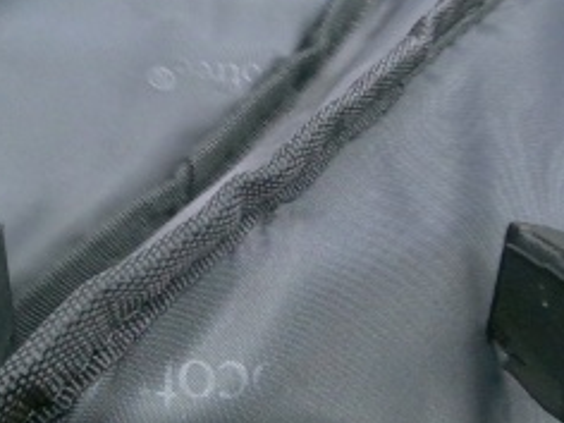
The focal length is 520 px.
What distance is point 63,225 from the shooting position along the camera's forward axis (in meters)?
0.099

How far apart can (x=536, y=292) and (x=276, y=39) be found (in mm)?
94

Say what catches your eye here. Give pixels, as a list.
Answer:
- ridged woven seam binding (204, 237)

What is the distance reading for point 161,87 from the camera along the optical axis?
133 millimetres

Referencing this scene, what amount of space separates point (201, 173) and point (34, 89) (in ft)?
0.157

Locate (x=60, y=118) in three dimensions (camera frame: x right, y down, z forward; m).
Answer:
(-0.055, -0.023, 0.122)

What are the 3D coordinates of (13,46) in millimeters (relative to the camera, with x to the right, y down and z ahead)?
(-69, -43, 125)

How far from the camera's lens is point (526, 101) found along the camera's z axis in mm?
125

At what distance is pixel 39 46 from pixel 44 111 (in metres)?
0.019

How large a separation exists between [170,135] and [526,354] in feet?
0.290

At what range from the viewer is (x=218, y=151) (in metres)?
0.127

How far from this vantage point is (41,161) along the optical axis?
0.117m

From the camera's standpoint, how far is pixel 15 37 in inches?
4.96

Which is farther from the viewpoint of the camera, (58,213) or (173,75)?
(173,75)

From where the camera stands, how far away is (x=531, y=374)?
0.090 m

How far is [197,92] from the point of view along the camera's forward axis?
135mm
